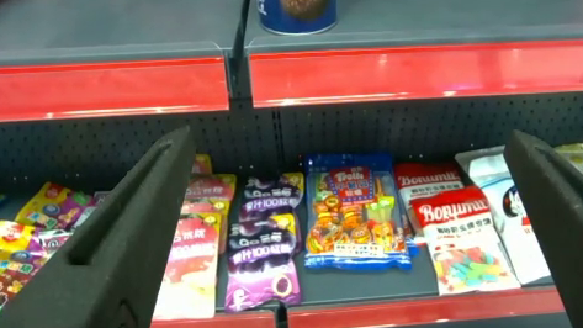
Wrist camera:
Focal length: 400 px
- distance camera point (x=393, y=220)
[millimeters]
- Measured from the camera, point (x=393, y=220) is 642 mm away.
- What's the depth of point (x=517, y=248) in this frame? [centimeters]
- The range from the camera to point (x=517, y=248) is 59.8 cm.
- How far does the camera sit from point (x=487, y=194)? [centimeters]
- Measured from the camera, point (x=487, y=194) is 64.4 cm away.
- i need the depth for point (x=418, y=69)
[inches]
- Measured from the camera, point (x=418, y=69) is 11.6 in away.
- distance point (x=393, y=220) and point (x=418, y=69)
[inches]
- Point (x=393, y=220) and point (x=418, y=69) are 15.4 in apart.
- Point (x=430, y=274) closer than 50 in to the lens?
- Yes.
